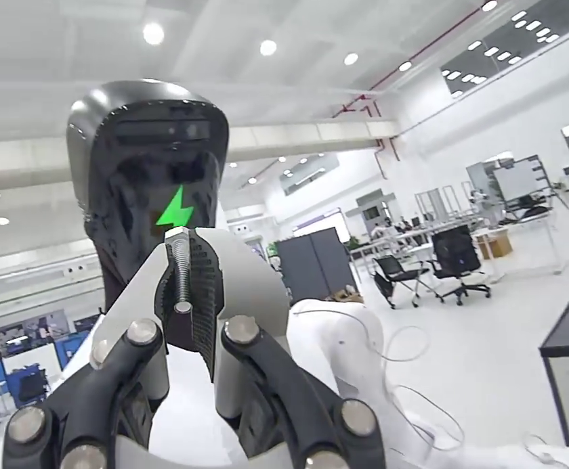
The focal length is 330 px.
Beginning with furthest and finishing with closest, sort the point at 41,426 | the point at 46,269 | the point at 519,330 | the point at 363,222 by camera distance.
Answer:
the point at 363,222
the point at 46,269
the point at 519,330
the point at 41,426

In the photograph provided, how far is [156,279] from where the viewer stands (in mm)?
101

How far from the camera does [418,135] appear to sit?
26.163 feet

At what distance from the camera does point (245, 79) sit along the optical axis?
5556 millimetres

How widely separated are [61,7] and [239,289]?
175.27 inches

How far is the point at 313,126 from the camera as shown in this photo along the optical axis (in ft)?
24.64

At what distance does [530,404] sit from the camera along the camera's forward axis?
207.1 centimetres

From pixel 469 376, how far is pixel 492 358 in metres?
0.29

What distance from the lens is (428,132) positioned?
784.3cm

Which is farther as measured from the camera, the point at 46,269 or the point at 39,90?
the point at 46,269

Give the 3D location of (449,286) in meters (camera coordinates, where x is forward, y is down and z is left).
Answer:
(4.222, 0.626, -1.888)

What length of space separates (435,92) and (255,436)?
28.991 feet

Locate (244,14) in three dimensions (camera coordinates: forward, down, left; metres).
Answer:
(4.319, -2.896, 0.542)

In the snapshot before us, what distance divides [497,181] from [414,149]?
2662mm

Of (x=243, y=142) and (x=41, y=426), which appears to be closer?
(x=41, y=426)

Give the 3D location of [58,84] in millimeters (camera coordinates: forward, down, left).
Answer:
(3751, -1993, 2936)

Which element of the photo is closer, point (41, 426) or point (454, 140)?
point (41, 426)

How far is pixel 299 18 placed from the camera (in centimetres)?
486.0

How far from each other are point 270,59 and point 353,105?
11.191ft

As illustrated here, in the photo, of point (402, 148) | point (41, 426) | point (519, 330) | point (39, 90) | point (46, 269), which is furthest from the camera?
point (402, 148)

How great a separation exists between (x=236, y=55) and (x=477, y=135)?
4.98 m

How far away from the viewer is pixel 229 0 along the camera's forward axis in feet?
13.16

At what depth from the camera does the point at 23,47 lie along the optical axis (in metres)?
3.13
